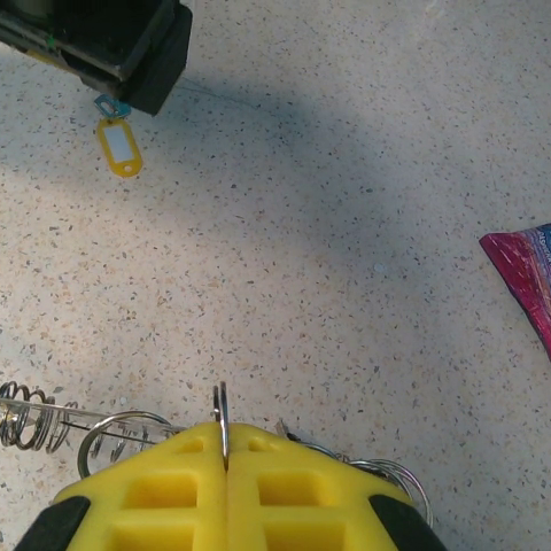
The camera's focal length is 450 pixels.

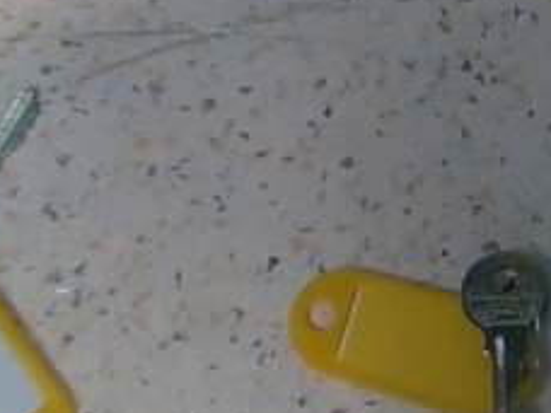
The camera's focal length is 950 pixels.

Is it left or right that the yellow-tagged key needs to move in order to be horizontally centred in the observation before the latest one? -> Right
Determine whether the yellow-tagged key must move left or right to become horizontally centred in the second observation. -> Left
